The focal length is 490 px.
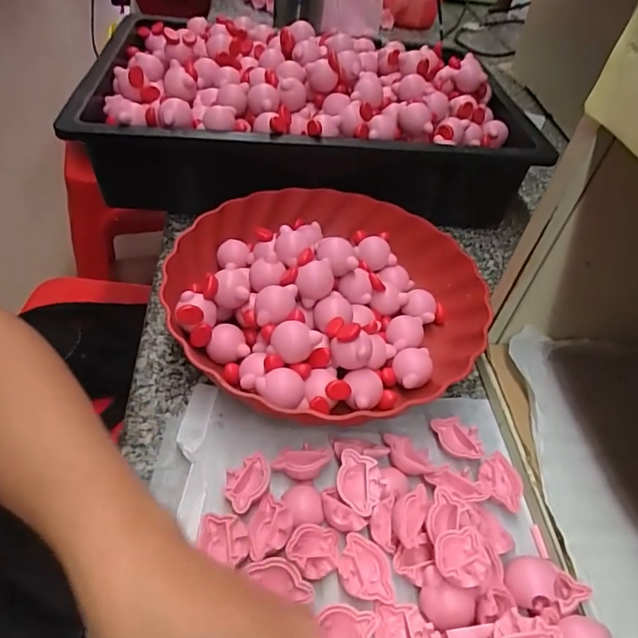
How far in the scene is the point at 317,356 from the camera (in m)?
0.339

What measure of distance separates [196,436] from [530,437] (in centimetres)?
22.2

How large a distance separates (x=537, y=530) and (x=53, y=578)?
32.2 centimetres

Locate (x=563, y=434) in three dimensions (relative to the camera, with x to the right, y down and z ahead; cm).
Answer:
(16.8, 7.9, 33.7)

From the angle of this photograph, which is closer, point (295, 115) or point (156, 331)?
point (156, 331)

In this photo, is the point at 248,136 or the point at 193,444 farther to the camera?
the point at 248,136

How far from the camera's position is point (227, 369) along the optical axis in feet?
1.110

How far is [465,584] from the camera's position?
24.5cm

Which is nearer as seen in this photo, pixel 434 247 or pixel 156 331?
pixel 156 331

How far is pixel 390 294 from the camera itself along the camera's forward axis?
0.394 m

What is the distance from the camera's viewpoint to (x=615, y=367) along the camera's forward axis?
1.226 ft

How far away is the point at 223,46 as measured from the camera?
50.6 cm

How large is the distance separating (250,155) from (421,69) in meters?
0.194

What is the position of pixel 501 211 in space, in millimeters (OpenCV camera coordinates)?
(195, -114, 525)

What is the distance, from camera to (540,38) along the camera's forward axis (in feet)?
2.898

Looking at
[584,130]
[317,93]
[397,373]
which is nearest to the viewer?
[584,130]

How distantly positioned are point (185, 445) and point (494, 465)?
0.199 meters

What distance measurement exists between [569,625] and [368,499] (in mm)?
116

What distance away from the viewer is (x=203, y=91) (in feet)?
1.561

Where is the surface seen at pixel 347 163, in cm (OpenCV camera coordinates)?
(2.6, -14.2, 45.1)

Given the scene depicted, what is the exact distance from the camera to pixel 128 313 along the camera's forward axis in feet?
2.094

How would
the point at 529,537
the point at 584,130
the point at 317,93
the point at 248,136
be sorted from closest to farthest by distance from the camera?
the point at 584,130
the point at 529,537
the point at 248,136
the point at 317,93

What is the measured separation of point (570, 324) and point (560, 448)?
9.3 centimetres
